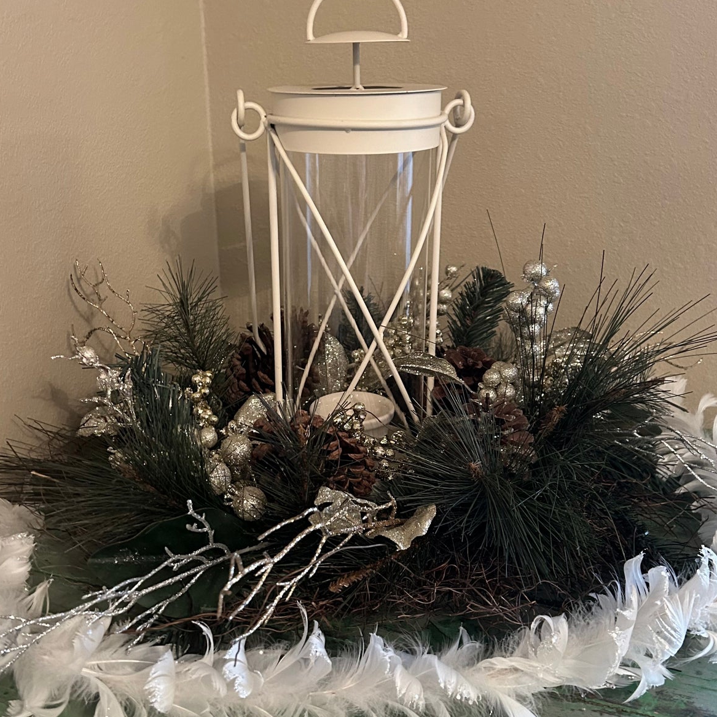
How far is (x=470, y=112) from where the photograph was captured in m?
0.64

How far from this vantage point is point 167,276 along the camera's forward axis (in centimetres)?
97

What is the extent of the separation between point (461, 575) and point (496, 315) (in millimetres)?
352

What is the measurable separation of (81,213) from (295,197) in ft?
0.87

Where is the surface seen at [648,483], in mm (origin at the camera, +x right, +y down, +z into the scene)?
(253, 109, 666)

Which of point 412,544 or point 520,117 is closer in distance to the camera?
point 412,544

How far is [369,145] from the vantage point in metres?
0.60

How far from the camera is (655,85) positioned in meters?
0.84

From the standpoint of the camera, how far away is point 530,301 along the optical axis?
714 mm

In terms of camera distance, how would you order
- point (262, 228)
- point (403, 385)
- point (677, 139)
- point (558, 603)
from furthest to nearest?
point (262, 228), point (677, 139), point (403, 385), point (558, 603)

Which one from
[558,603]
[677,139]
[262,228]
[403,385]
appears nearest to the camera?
[558,603]

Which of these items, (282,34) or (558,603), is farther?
(282,34)

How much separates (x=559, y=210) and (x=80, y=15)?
1.84 ft

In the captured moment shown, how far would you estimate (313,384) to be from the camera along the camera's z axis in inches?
29.0

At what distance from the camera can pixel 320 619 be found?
56 centimetres

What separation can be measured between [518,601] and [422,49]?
642 mm

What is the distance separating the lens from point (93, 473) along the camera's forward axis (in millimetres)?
674

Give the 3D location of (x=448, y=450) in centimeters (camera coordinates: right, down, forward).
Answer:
(7, 7, 60)

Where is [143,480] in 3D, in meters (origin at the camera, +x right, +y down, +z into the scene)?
(-0.18, 0.10, 0.62)

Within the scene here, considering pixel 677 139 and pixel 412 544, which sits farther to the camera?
pixel 677 139

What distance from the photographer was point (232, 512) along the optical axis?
63 cm

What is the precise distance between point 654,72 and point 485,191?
0.72 ft

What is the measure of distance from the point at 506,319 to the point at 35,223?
0.48 meters
